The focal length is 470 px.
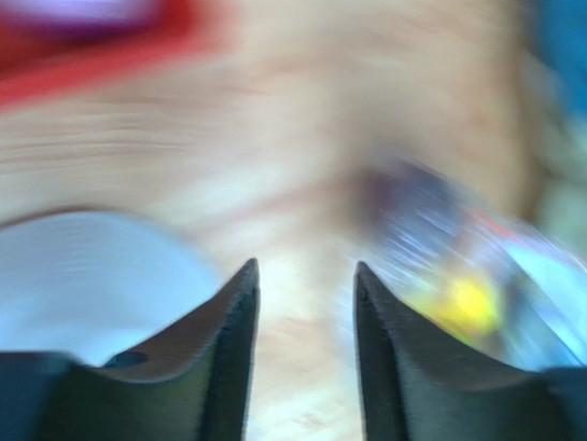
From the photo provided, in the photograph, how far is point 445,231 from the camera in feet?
1.184

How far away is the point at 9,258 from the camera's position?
0.935 ft

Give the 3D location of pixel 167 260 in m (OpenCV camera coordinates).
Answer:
(-0.086, 0.027, 0.322)

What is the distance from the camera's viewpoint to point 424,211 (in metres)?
0.365

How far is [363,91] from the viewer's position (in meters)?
0.378

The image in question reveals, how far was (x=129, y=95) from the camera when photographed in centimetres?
30.7

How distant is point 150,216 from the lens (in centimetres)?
32.2

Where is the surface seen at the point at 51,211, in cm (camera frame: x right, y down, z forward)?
(-15.2, -0.6, 29.7)

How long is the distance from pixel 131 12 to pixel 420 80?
25.0 cm

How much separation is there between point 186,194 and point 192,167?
0.063 ft

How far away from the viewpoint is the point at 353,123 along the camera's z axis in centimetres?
37.8

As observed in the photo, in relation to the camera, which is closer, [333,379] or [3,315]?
[3,315]

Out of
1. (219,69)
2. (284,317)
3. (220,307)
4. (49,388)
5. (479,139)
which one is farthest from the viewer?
(479,139)

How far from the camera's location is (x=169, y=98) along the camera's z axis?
1.042ft

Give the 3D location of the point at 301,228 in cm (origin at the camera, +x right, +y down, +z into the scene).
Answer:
(0.6, 0.6, 37.1)

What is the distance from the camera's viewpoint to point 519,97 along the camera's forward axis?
451mm

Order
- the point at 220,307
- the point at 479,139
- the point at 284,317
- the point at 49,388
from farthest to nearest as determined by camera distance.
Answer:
the point at 479,139 > the point at 284,317 > the point at 220,307 > the point at 49,388

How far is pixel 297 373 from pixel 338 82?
0.785 ft

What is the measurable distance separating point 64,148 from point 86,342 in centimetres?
12.6

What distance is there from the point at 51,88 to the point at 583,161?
421 millimetres

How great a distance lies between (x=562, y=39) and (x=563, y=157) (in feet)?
0.351

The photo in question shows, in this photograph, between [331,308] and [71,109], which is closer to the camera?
[71,109]

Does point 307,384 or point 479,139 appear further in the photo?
point 479,139
